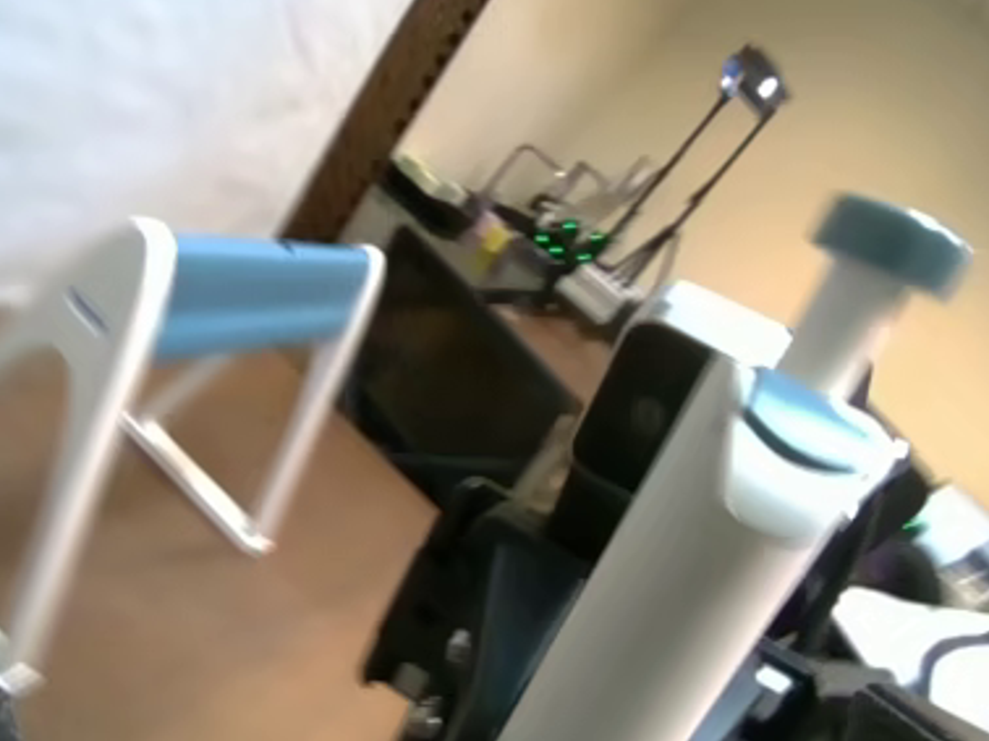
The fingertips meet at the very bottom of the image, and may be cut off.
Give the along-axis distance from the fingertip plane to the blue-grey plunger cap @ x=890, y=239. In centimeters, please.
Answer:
approximately 4.3 cm
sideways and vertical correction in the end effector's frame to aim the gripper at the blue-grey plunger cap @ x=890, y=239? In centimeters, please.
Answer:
right 6.0 cm; up 4.7 cm
